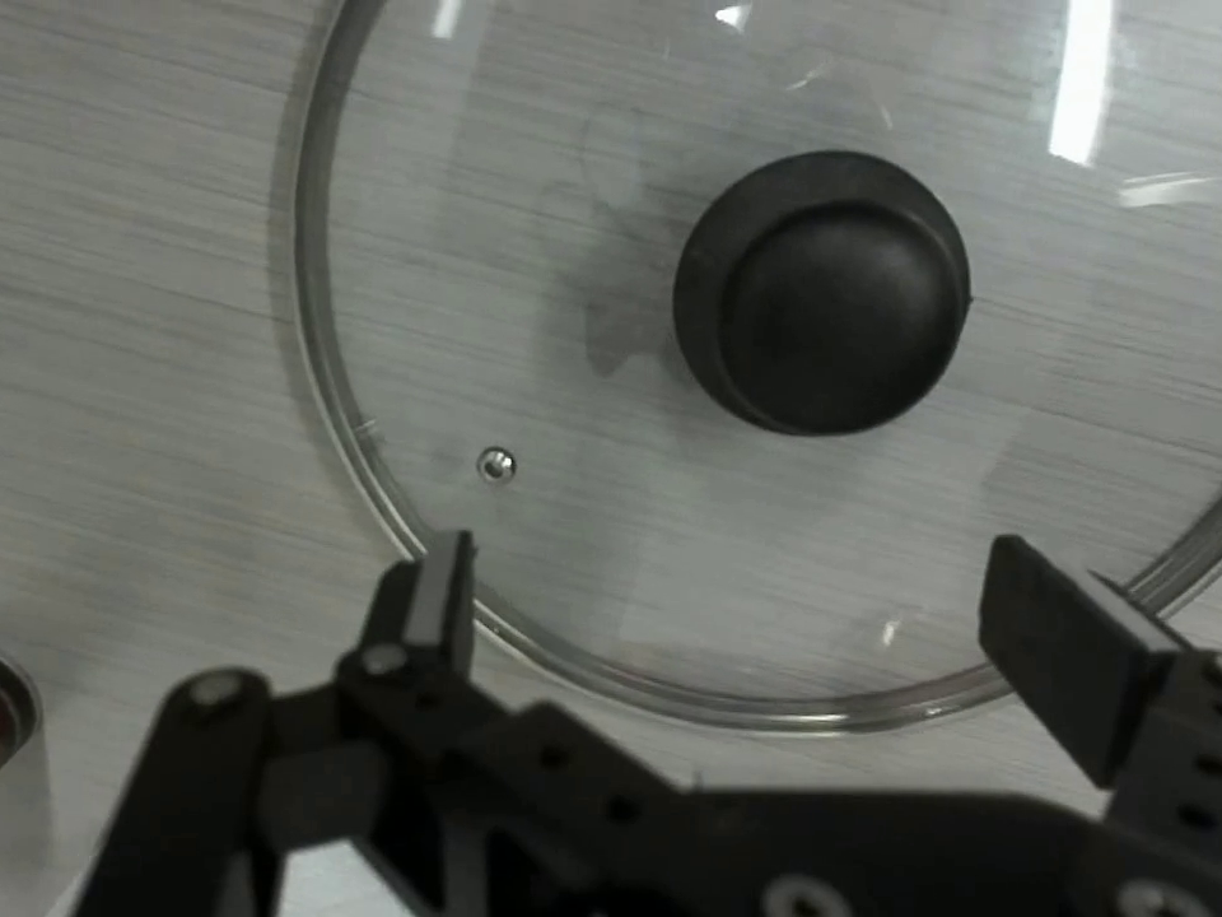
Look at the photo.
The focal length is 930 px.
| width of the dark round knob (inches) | 2.2 |
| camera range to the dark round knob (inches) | 7.0 |
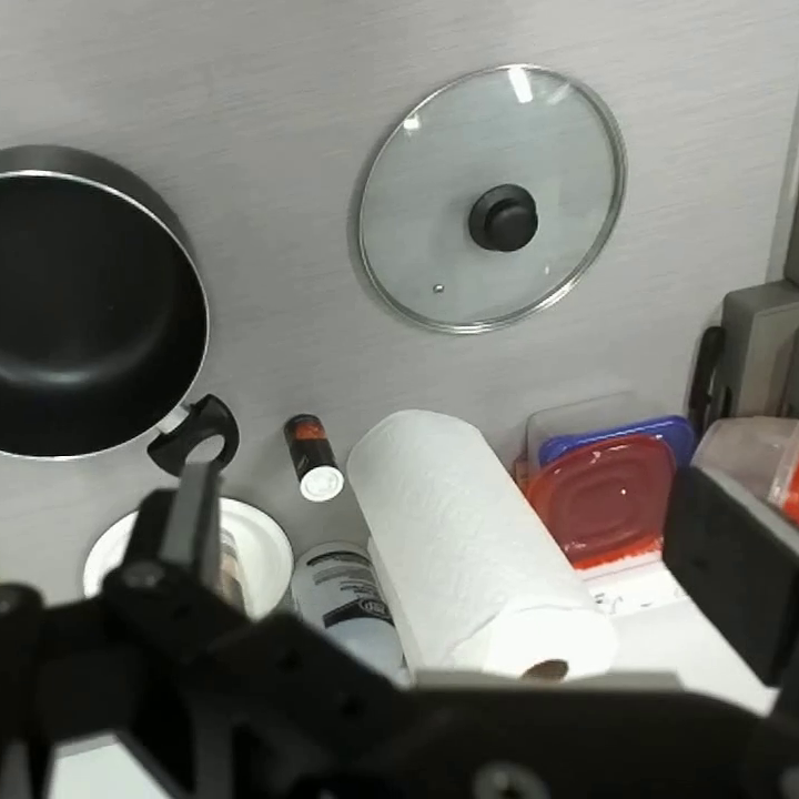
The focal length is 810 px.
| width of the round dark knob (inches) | 2.2 |
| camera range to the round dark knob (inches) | 27.1 |
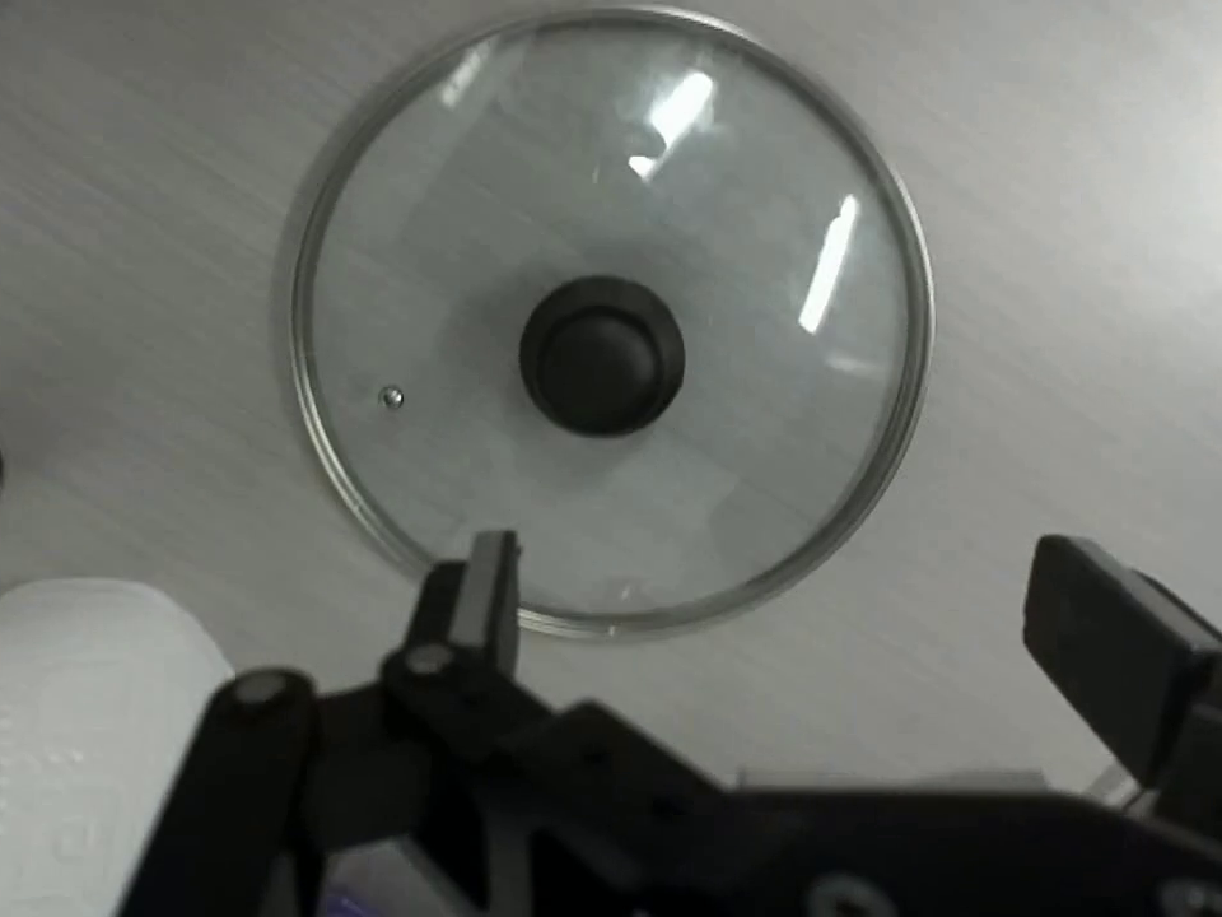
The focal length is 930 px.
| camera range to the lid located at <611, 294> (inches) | 12.7 |
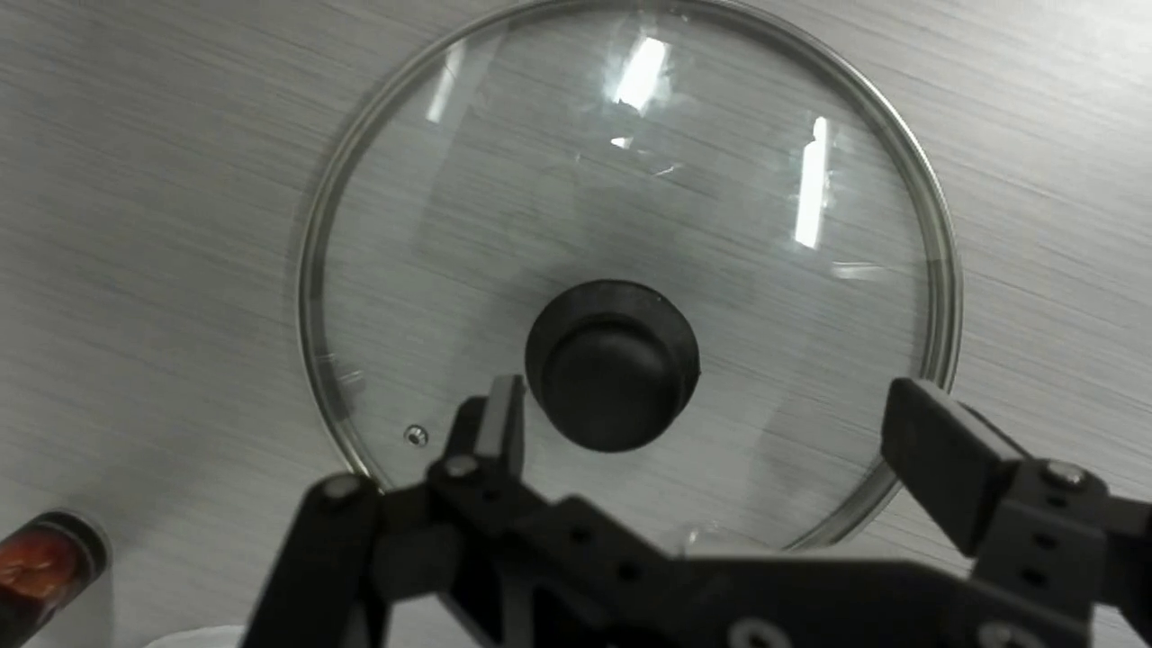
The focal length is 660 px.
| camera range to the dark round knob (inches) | 8.1 |
